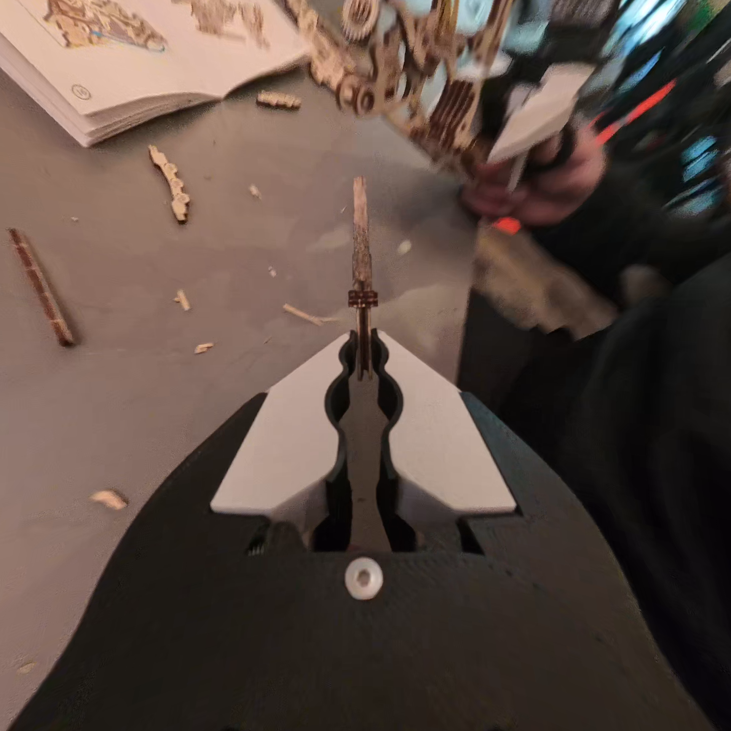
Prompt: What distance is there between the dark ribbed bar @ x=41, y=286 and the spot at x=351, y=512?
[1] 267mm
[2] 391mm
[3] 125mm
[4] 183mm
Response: [4] 183mm

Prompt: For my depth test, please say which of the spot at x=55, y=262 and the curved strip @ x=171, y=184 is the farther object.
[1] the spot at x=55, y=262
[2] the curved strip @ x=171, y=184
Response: [2] the curved strip @ x=171, y=184

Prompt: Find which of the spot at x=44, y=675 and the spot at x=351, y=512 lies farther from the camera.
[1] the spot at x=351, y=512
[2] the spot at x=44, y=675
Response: [1] the spot at x=351, y=512

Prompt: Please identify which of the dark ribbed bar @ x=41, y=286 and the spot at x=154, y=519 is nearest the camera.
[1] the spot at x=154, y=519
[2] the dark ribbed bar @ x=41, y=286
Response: [1] the spot at x=154, y=519

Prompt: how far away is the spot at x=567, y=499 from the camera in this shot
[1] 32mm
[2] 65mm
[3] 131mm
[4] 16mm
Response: [2] 65mm

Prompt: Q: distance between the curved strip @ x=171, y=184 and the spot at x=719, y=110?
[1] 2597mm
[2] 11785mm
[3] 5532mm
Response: [1] 2597mm

